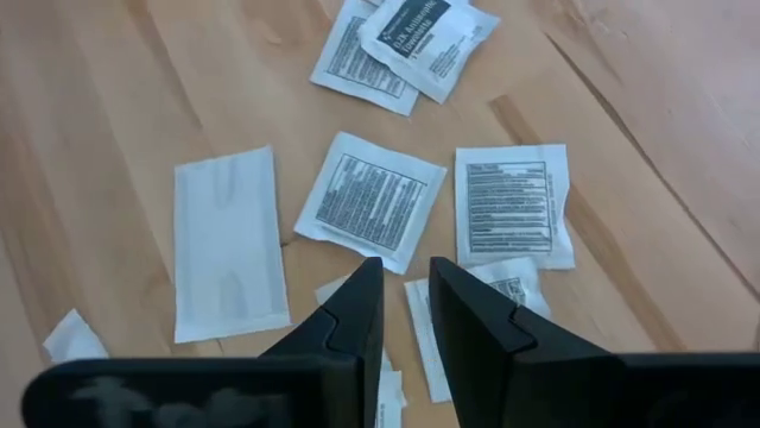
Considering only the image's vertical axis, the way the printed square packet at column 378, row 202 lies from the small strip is up.
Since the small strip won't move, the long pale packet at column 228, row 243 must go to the right in the image to meet it.
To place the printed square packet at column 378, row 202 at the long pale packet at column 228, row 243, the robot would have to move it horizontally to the left in the image.
